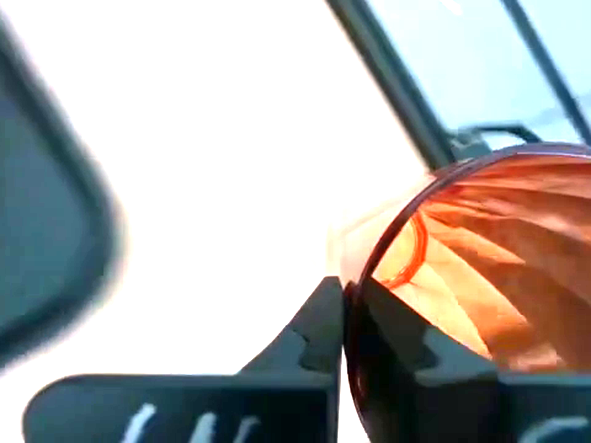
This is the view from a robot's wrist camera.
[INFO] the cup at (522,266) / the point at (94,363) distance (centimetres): 24.6
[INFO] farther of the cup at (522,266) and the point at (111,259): point at (111,259)
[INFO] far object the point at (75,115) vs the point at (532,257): point at (75,115)
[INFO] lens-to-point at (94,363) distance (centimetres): 24.8
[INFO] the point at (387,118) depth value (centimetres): 30.6
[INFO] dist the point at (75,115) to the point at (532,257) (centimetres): 27.1
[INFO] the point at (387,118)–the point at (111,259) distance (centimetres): 22.3
